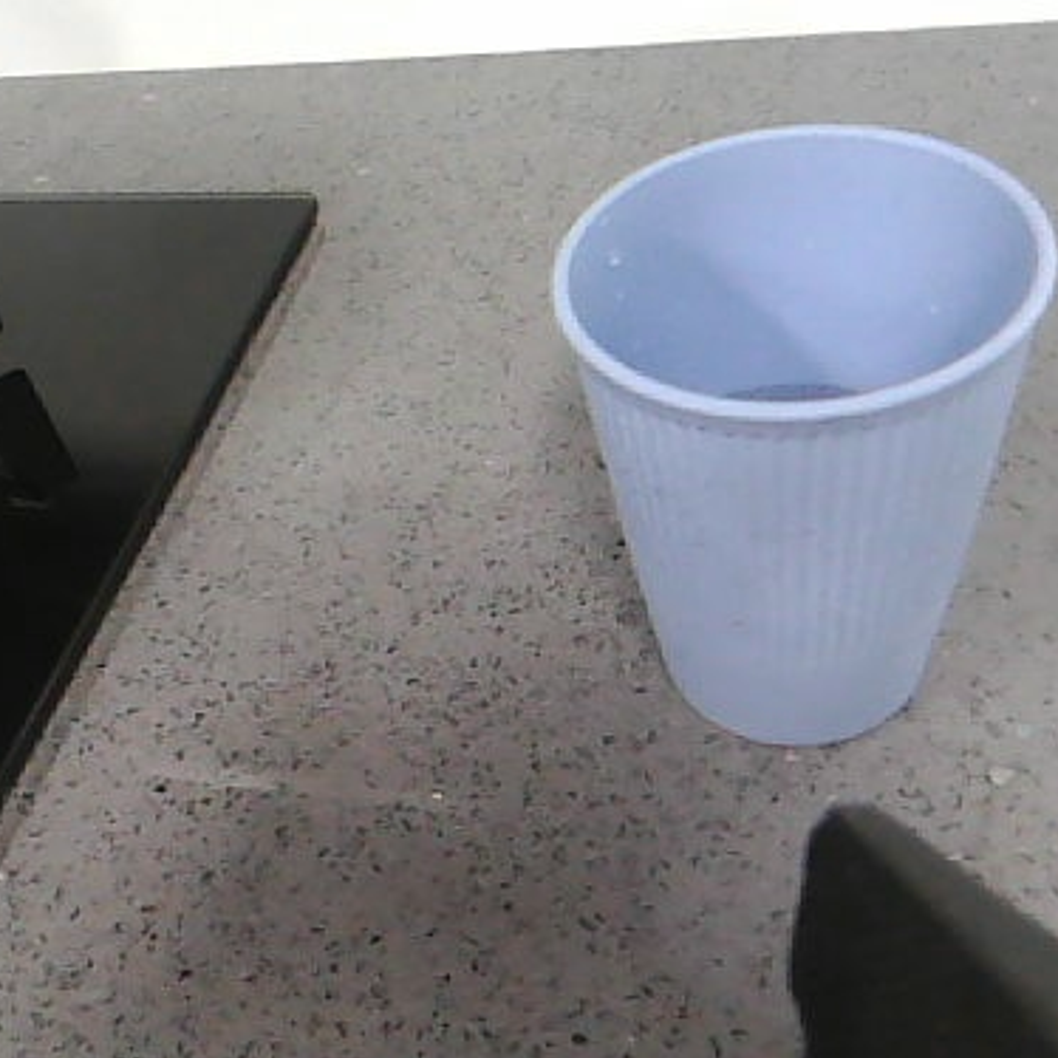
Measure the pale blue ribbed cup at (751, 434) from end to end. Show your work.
Real size ≈ 11.4 cm
Endpoints: (672, 676), (853, 128)
Size in pixels = √((853 − 672)² + (676 − 128)²) = 577 px
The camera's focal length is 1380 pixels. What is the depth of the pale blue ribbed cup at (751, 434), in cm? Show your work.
Depth = focal length × real size / size in pixels = 1380 × 11.4 / 577 = 27.3 cm
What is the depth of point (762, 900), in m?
0.27
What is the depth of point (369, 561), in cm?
36.0
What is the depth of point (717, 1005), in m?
0.26
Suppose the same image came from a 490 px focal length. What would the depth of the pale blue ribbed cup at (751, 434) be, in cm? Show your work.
Depth = focal length × real size / size in pixels = 490 × 11.4 / 577 = 9.7 cm
